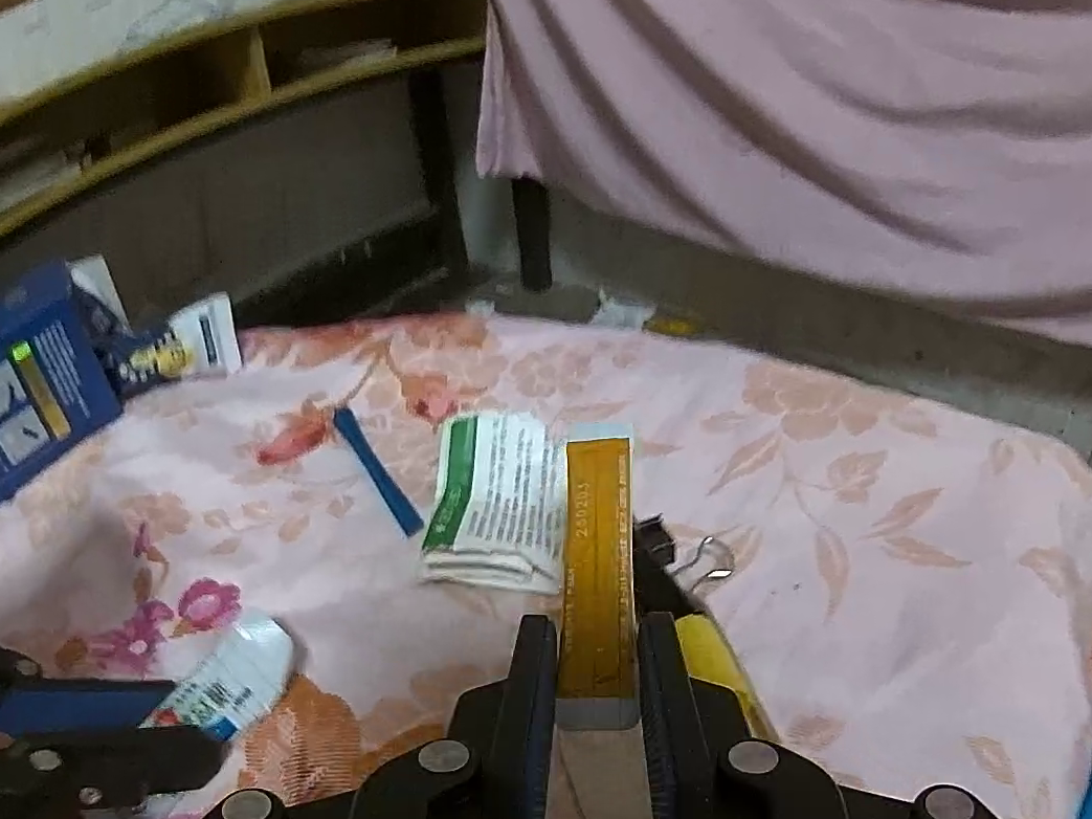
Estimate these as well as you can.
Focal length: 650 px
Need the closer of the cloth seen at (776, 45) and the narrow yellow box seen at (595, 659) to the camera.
In the comparison between the cloth seen at (776, 45) and the narrow yellow box seen at (595, 659), the closer to the camera is the narrow yellow box.
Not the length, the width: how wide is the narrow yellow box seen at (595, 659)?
To grasp the narrow yellow box seen at (595, 659), the gripper must open about 14mm.
